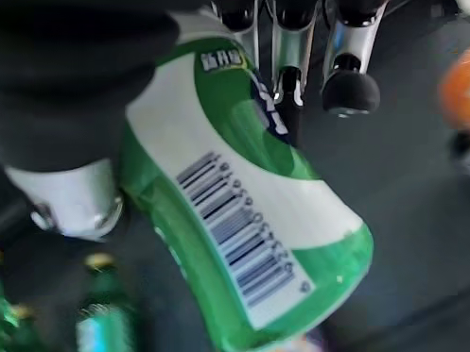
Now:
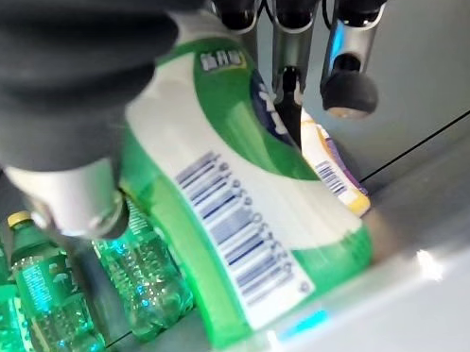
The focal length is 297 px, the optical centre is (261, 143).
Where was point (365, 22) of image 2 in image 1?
on the gripper
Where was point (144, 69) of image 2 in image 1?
on the gripper
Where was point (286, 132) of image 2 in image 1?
on the gripper
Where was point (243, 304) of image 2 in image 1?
moved
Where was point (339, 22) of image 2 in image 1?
on the gripper
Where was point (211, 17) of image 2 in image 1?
on the gripper
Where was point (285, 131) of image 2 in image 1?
on the gripper
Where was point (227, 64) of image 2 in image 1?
on the gripper
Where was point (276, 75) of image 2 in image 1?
on the gripper
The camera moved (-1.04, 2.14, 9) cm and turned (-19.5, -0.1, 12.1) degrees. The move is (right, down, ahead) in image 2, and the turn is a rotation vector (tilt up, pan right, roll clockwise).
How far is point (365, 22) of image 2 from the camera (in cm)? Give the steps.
In image 1: it moves with the camera, so can't triangulate
Estimated depth ≈ 10.7 cm
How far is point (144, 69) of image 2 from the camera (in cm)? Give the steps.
In image 1: it moves with the camera, so can't triangulate
Estimated depth ≈ 6.3 cm
